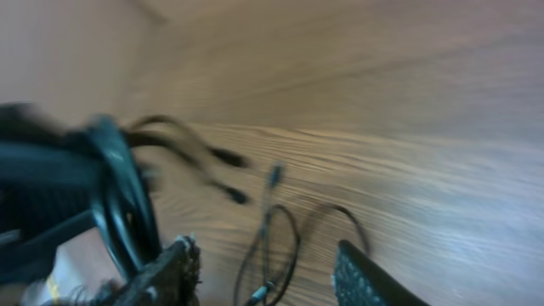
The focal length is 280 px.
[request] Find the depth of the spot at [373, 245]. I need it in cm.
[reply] 28.8
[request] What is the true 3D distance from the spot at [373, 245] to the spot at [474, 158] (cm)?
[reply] 12.9
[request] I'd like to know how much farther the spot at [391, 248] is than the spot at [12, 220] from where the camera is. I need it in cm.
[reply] 15.3
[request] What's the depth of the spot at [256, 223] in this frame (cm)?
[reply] 39.5
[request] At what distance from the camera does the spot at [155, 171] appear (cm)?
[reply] 62.9
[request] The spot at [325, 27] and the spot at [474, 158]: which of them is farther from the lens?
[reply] spot at [325, 27]
